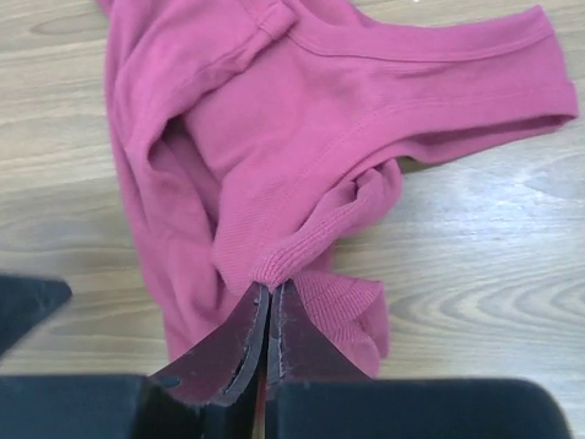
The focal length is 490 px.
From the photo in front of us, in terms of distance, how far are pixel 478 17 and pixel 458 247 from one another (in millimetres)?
139

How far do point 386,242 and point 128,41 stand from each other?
0.20 metres

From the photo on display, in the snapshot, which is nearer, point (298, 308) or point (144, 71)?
point (298, 308)

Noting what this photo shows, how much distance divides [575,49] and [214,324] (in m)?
0.26

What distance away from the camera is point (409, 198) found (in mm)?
289

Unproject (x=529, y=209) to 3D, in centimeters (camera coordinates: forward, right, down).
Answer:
(27.7, 13.5, -0.6)

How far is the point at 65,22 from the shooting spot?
344mm

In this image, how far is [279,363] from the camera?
0.272ft

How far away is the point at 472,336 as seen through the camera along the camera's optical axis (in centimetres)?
27.5

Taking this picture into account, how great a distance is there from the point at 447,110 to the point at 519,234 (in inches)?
3.22

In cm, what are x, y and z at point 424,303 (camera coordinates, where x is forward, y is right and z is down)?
(28.1, 7.7, 4.9)

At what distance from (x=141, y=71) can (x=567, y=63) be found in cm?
25.3

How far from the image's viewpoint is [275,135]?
0.29 metres

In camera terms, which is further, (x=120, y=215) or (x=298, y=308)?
(x=120, y=215)

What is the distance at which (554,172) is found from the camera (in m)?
0.28

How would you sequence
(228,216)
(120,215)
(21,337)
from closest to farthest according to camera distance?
(21,337)
(228,216)
(120,215)

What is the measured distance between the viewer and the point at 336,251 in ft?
0.96

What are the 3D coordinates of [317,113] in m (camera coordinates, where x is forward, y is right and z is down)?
(0.293, 0.015, -0.064)

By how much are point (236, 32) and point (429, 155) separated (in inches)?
5.52

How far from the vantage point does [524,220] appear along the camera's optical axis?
0.907 ft

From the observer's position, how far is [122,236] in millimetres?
319

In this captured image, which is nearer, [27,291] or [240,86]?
[27,291]

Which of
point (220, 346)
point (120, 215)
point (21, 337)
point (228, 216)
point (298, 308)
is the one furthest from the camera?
point (120, 215)
